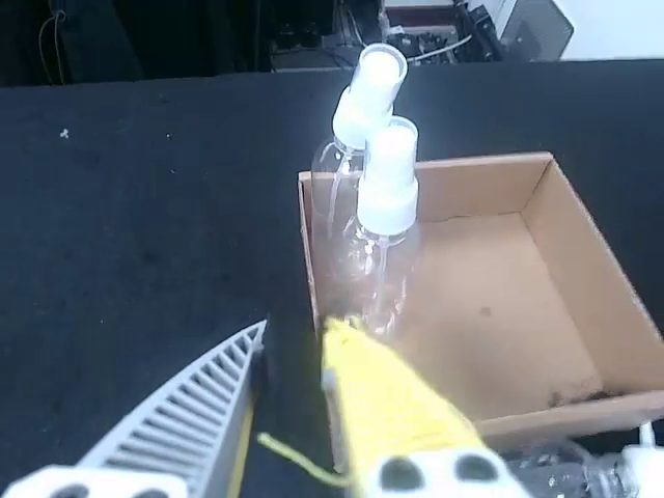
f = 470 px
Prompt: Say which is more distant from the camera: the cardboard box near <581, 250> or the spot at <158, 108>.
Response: The spot at <158, 108>.

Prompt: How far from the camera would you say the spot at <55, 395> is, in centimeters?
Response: 25.4 cm.

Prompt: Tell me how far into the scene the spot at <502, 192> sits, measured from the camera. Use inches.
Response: 11.7 in.

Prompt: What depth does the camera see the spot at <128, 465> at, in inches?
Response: 3.1 in.

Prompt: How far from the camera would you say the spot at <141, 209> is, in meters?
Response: 0.320 m.

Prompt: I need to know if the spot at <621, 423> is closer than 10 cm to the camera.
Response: No.

